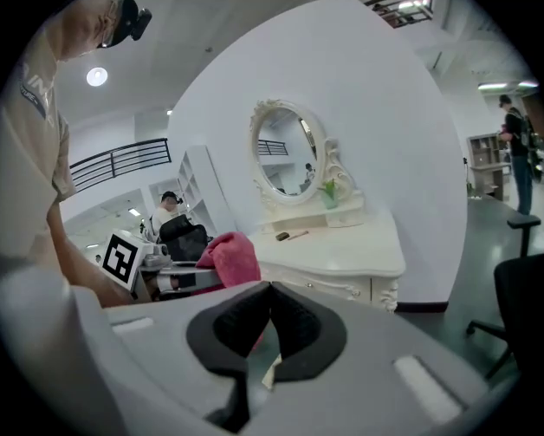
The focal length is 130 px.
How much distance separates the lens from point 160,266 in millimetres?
153

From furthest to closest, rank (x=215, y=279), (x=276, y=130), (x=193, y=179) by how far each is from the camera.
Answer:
(x=193, y=179)
(x=276, y=130)
(x=215, y=279)

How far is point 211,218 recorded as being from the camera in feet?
4.70

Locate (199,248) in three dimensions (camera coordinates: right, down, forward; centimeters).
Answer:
(-69.2, 29.2, 114.4)

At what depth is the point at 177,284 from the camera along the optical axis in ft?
0.49

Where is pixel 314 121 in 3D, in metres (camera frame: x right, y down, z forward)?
(0.231, -0.528, 0.602)

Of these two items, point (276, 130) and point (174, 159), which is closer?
point (276, 130)

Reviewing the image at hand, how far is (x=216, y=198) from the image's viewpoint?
148.8cm

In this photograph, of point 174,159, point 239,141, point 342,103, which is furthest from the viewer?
point 174,159

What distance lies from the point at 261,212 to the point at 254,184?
0.884ft

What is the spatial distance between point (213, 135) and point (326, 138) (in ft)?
4.14

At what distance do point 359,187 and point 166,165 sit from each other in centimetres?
404.7

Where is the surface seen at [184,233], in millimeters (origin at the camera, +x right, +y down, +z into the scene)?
(-872, 158, 1166)

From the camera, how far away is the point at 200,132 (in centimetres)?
142.0

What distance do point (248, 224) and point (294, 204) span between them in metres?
0.72

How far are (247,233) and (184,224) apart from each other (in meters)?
0.69

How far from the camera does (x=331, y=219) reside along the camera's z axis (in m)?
0.64

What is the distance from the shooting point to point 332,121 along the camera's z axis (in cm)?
56.4

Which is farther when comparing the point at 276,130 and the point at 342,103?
the point at 276,130

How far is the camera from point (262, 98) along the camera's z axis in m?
0.73

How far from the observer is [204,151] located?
1.42 m

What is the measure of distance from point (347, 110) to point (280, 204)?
721 mm

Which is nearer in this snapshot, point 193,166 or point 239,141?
point 239,141
